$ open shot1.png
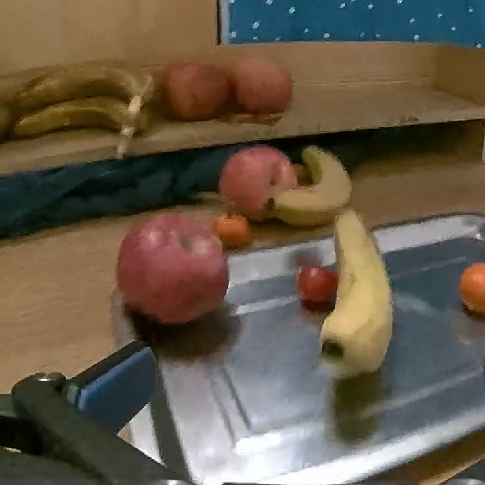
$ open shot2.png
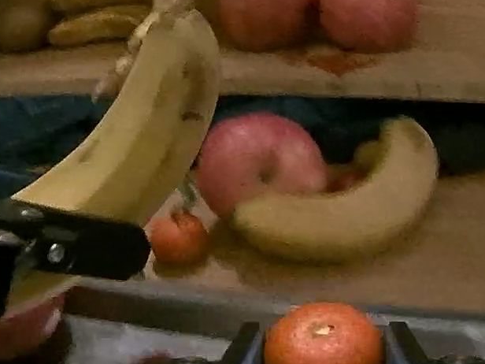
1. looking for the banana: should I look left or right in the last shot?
right
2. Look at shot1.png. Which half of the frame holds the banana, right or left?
right
